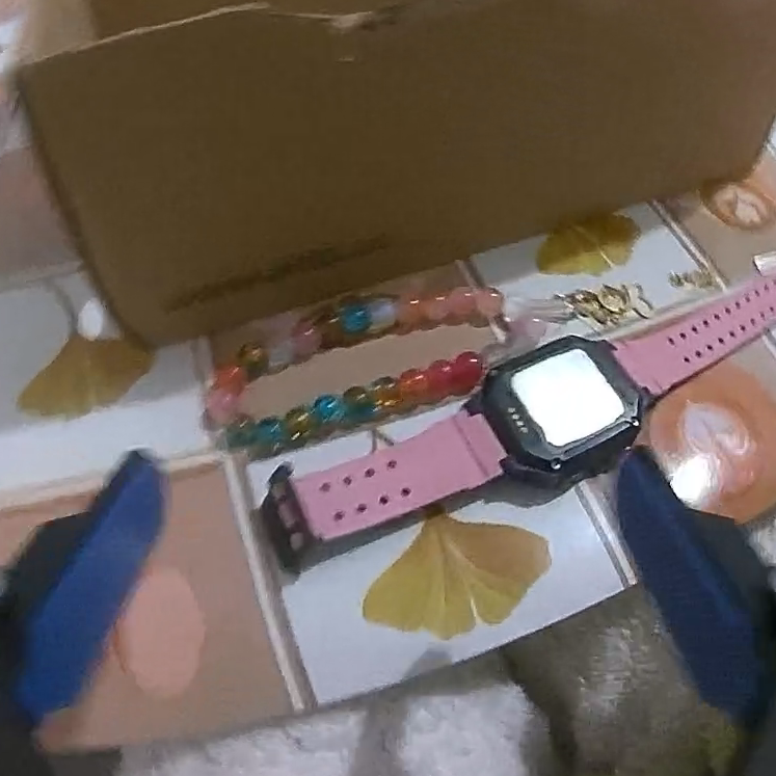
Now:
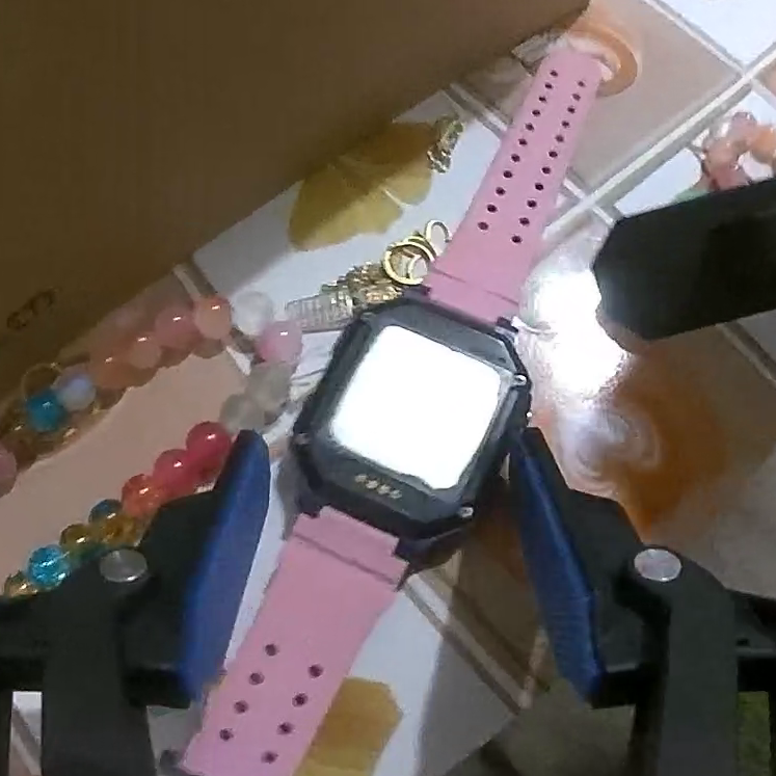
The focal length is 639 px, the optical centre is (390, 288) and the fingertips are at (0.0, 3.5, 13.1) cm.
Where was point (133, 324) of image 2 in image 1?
[425, 286]
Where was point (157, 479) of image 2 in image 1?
[428, 374]
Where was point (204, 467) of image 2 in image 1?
[462, 379]
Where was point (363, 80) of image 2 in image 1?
[605, 179]
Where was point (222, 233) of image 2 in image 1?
[493, 248]
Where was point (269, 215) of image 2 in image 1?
[525, 247]
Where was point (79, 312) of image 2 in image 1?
[395, 265]
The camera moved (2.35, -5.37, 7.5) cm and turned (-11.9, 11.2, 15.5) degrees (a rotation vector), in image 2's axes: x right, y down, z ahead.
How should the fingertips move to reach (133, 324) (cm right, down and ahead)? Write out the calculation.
Same point in image 1: (425, 286)
Lens distortion: small
Without the rotation = (425, 286) rotated by (11.9, -11.2, -15.5) degrees = (280, 159)
Shift in y = 159 - 324 = -165 px
Pixels from centre = 159 - 288 = -129 px
Depth = (focal length * move down - pixels from centre * move ahead) / shift = (639 * (-5.37) - (-129) * 7.5) / (-165) = (-3431.43 - (-967.5)) / (-165) = -2463.93 / (-165) = 14.9 cm
Right of the camera ≈ -6.4 cm
Down from the camera ≈ 0.9 cm
Offset = (right, down, depth) - fingertips = (-6.4, 0.9, 14.9) - (0.0, 3.5, 13.1) = (-6.4, -2.6, 1.8) cm
Would closing now pinch that exact spot? no
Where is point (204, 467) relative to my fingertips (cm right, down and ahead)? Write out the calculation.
Same point in image 1: (462, 379)
Lens distortion: small
Without the rotation = (462, 379) rotated by (11.9, -11.2, -15.5) degrees = (341, 241)
Shift in y = 241 - 467 = -226 px
Pixels from centre = 241 - 288 = -47 px
Depth = (focal length * move down - pixels from centre * move ahead) / shift = (639 * (-5.37) - (-47) * 7.5) / (-226) = (-3431.43 - (-352.5)) / (-226) = -3078.93 / (-226) = 13.6 cm
Right of the camera ≈ -4.2 cm
Down from the camera ≈ 4.0 cm
Offset = (right, down, depth) - fingertips = (-4.2, 4.0, 13.6) - (0.0, 3.5, 13.1) = (-4.2, 0.5, 0.5) cm
Would closing now pinch that exact spot? maybe
